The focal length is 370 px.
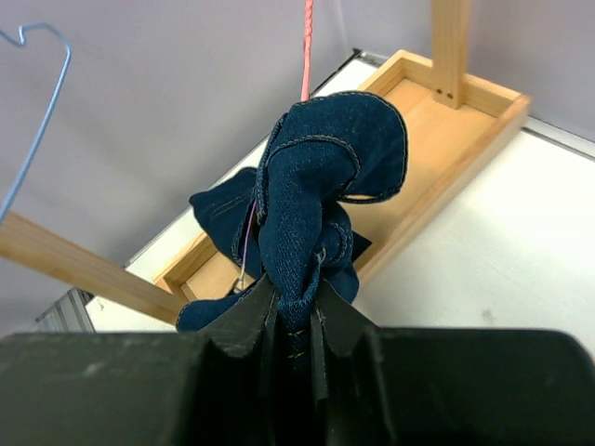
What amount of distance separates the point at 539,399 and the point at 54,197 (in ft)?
2.210

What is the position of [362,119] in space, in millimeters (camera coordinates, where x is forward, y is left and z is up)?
(163, -30, 46)

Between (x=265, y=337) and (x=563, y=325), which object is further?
(x=563, y=325)

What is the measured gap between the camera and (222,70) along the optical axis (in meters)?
0.630

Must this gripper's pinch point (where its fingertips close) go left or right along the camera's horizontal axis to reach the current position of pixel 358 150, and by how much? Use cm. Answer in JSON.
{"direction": "right", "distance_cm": 3.0}

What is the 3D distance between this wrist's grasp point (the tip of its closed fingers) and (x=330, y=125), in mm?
63

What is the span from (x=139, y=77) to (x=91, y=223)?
0.873 feet

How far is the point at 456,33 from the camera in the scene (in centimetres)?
48.3

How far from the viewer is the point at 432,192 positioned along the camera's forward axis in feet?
1.594

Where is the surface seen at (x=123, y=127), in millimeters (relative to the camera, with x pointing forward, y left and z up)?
(577, 274, 149)

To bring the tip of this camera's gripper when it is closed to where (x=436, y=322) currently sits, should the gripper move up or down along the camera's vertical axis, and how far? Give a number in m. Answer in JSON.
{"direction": "down", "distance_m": 0.107}

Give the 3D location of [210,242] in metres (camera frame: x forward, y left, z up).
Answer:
(0.592, 0.137, -0.034)

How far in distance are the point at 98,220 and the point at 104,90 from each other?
9.04 inches

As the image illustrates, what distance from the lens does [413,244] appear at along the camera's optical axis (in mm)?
513

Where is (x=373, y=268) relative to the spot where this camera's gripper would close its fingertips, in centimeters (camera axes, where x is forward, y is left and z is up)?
(33.6, -10.6, -4.3)

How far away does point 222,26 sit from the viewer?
0.587 m

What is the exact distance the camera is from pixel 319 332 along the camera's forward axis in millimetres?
80

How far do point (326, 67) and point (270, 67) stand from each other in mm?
155

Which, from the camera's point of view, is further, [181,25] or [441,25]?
[181,25]

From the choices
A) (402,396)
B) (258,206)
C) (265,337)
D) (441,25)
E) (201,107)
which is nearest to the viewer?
(402,396)

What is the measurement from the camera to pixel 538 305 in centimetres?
42.5

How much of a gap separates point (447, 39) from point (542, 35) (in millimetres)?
112

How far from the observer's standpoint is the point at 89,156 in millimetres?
569

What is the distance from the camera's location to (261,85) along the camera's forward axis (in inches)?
27.50

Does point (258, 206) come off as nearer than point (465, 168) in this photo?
Yes

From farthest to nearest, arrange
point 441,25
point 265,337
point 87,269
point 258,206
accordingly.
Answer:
point 441,25
point 87,269
point 258,206
point 265,337

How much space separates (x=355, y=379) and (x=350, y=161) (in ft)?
0.398
